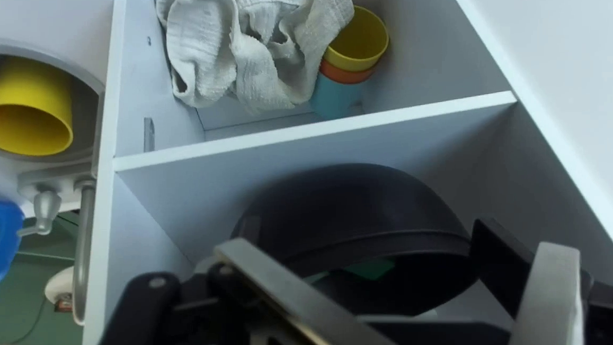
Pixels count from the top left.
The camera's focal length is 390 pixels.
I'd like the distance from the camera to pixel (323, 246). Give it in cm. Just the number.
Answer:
20.0
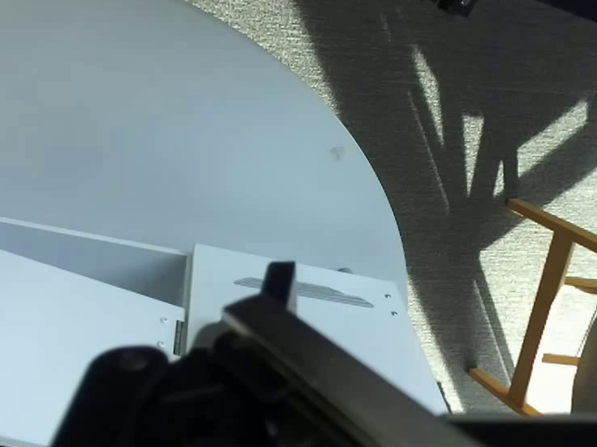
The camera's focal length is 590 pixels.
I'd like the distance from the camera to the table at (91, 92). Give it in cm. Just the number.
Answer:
65.3
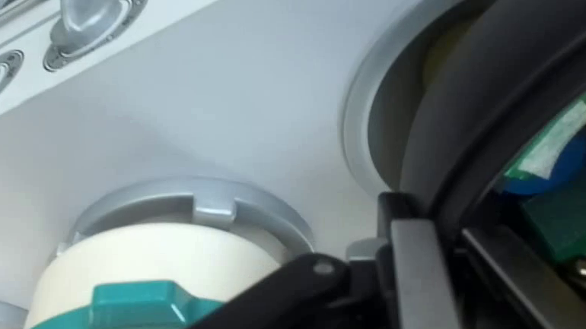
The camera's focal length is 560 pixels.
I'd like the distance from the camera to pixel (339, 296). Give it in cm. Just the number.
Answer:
11.5
